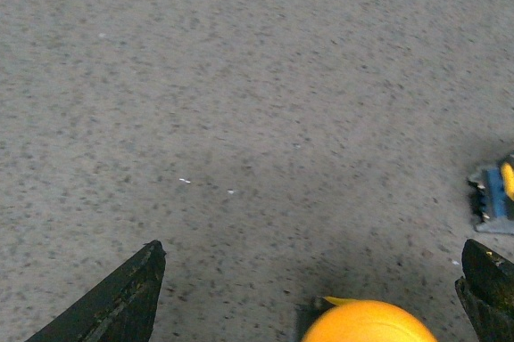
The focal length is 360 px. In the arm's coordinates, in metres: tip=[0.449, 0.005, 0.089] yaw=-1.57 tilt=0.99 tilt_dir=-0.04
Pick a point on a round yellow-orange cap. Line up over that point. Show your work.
Round yellow-orange cap: pixel (363, 339)
Going straight down, the gripper lands at: (283, 283)
Error right in the picture ≈ 0.011 m
Error up in the picture ≈ -0.025 m
Picture right, in the arm's axes = (cos(yaw), sin(yaw)) = (cos(-1.57), sin(-1.57)) = (0.001, -1.000)
Picture up, in the arm's axes = (-sin(yaw), cos(yaw)) = (1.000, 0.001)
Move = error right · picture right + error up · picture up = 0.011 · (0.001, -1.000) + (-0.025) · (1.000, 0.001) = (-0.025, -0.011) m
Goal = tip + move = (0.449, 0.005) + (-0.025, -0.011) = (0.424, -0.006) m
Distance to move = √((-0.025)² + (-0.011)²) = 0.027 m
Lined up already (within 0.02 m)? 0.027 ≥ 0.02, so no
